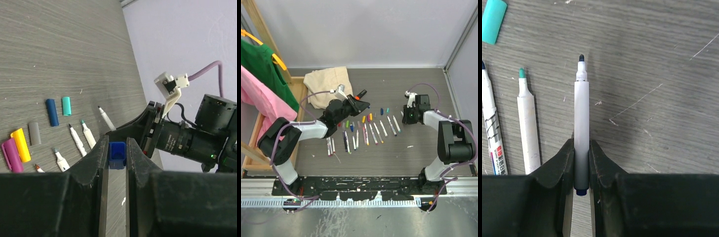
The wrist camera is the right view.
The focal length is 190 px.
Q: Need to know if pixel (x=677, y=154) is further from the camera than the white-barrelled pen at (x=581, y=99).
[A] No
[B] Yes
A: B
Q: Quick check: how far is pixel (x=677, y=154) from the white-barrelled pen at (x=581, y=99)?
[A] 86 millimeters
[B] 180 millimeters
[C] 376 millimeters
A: A
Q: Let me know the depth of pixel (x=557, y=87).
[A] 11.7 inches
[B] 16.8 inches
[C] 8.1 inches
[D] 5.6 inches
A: D
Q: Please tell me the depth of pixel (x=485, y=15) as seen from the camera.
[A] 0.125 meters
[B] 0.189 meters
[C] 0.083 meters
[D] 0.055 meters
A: A
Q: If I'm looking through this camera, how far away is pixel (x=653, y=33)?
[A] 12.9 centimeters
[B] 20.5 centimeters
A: A
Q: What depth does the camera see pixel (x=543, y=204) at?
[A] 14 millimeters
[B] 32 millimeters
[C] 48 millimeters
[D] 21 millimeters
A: C
